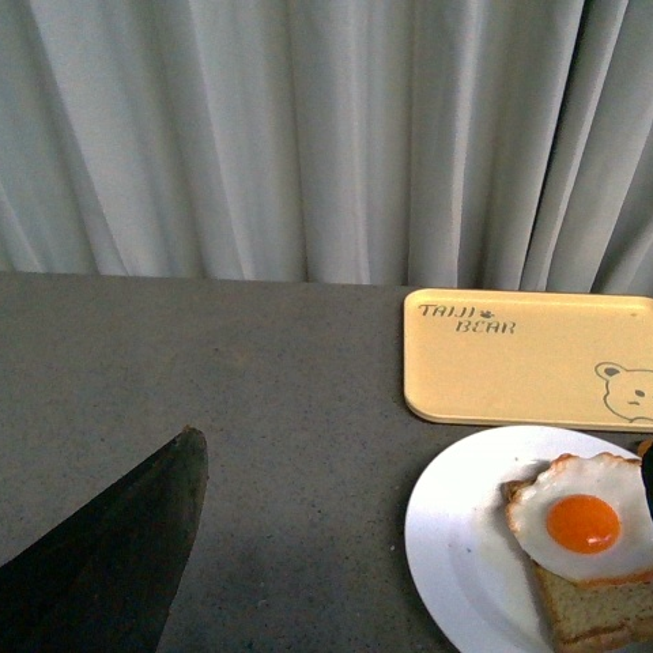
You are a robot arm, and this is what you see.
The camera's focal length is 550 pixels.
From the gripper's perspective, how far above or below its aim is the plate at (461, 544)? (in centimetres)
23.2 cm down
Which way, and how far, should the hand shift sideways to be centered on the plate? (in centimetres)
5.1 cm right
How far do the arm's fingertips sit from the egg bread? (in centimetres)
28.6 cm
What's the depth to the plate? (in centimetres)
36.0 cm
